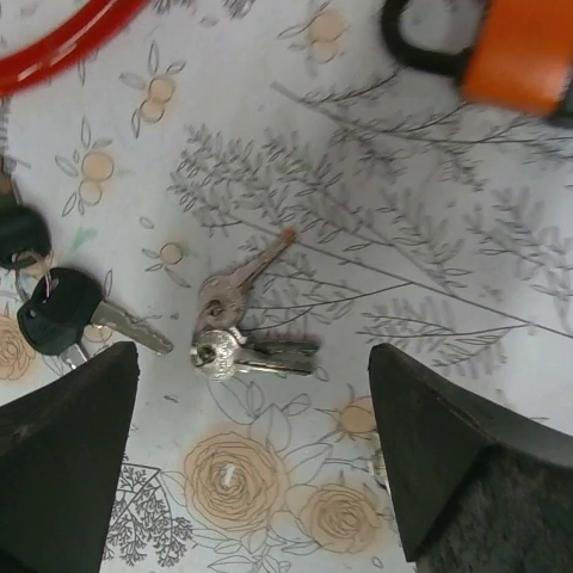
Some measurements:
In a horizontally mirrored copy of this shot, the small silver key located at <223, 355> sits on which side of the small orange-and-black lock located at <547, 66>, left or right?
Right
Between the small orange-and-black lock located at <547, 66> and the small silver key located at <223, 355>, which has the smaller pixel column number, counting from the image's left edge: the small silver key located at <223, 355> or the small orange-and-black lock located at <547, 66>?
The small silver key
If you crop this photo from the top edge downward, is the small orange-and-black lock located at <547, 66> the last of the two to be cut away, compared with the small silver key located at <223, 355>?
No
